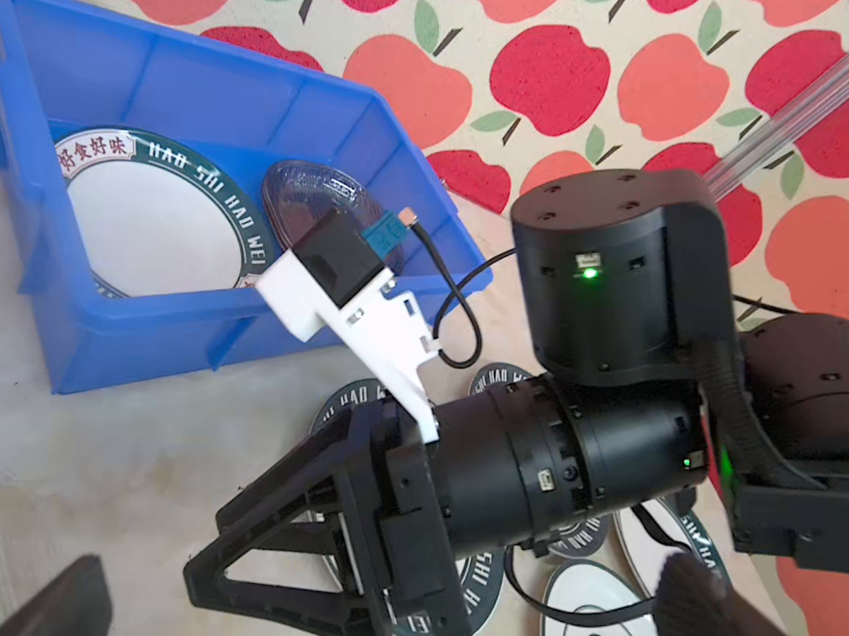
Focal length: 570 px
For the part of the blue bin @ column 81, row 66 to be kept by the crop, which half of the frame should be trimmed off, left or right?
right
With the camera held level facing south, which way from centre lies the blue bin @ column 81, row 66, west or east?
east
